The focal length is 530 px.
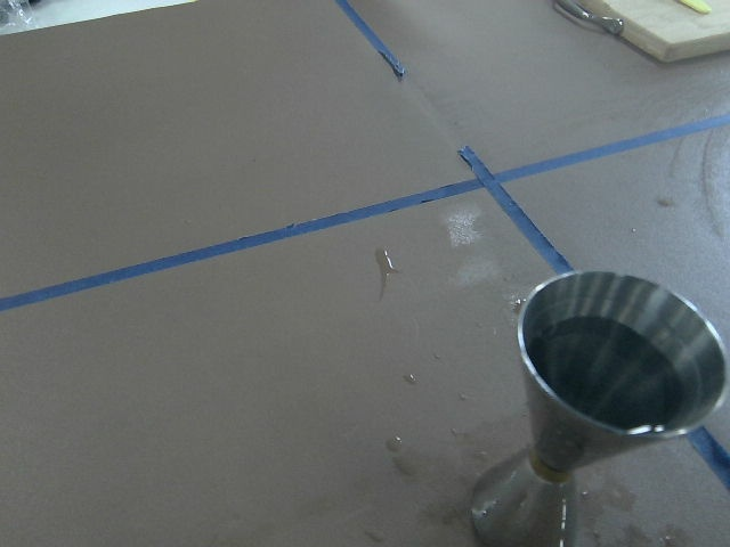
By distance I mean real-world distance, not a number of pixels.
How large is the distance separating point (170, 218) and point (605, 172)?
287mm

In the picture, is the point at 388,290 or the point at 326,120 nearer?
the point at 388,290

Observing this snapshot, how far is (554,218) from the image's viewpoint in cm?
32.6

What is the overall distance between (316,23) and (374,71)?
0.117 metres

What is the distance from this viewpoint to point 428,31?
50.8 centimetres

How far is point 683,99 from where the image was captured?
41.0 cm

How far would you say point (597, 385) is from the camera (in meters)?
0.155

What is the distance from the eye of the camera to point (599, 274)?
142 mm

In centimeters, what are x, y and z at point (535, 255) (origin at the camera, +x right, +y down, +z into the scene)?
(9.8, -1.2, 30.5)

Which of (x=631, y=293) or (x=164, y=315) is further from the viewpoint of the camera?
(x=164, y=315)

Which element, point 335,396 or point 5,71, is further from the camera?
point 5,71

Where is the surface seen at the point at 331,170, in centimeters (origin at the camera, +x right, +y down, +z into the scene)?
(-2.4, -7.4, 36.8)

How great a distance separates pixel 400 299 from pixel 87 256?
19.2 cm

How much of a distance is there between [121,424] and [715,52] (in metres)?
0.538

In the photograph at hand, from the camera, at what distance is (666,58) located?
44.7 cm

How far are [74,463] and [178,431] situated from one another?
45 mm

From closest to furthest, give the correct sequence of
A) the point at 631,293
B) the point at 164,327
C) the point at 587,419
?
the point at 587,419
the point at 631,293
the point at 164,327

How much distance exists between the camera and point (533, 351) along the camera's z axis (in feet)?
0.487

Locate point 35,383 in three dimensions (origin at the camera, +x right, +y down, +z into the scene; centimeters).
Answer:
(-16.3, 5.3, 26.2)

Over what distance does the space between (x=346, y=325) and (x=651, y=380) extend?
0.162 m

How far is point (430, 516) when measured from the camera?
21.2 cm

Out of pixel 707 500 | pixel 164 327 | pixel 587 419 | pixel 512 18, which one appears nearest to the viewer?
pixel 587 419

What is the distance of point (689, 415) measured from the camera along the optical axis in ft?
0.397
